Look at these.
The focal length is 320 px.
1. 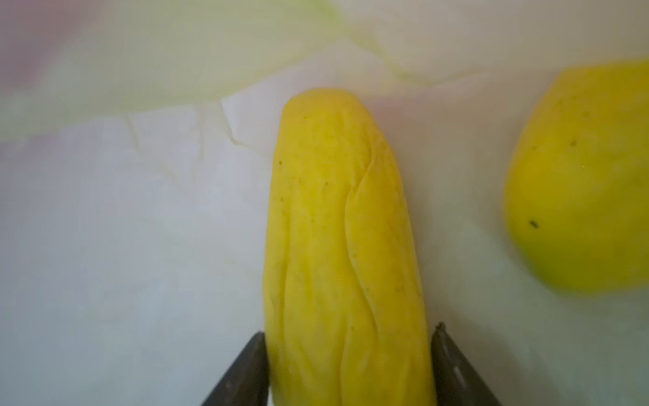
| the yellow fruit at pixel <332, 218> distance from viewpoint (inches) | 3.5 |
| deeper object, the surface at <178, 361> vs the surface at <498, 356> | surface at <178, 361> |
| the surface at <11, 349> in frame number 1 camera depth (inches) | 9.4 |
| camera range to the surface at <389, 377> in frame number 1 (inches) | 3.1 |
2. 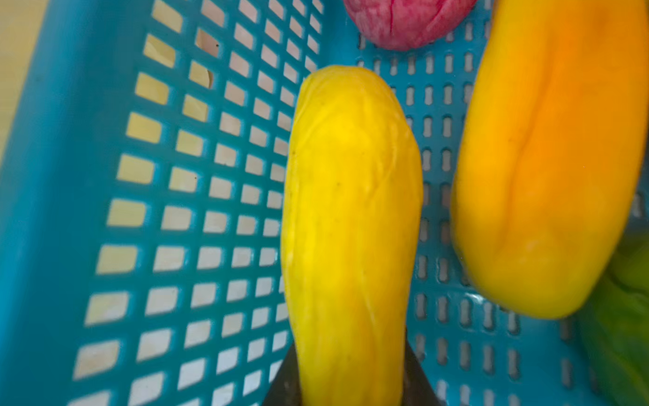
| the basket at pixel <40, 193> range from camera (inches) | 2.8 |
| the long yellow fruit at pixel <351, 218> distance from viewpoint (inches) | 2.8 |
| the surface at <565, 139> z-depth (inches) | 3.5 |
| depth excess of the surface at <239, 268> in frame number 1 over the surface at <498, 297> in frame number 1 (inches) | 2.3 |
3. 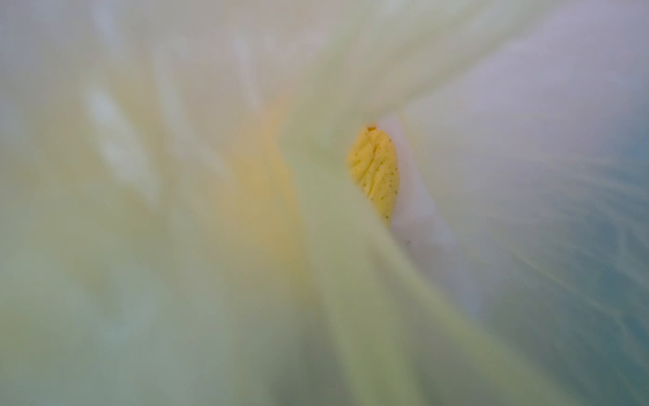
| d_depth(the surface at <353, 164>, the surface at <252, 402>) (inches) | 1.2 |
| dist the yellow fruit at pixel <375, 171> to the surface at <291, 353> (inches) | 3.5 |
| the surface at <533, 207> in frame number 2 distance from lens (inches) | 3.6 |
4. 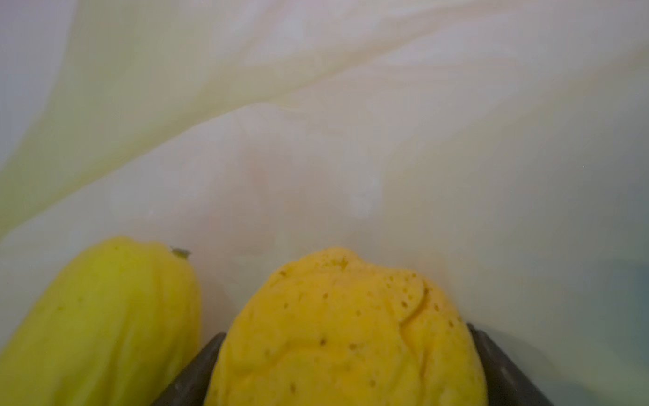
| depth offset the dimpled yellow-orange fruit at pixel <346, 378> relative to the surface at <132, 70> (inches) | -5.6 |
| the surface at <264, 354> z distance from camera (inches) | 3.1 |
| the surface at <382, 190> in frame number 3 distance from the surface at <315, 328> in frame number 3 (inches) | 2.7 |
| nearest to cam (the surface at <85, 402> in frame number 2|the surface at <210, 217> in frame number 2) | surface at <85, 402> in frame number 2 |
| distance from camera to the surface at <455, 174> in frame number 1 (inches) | 4.7 |
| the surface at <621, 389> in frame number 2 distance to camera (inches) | 3.6 |
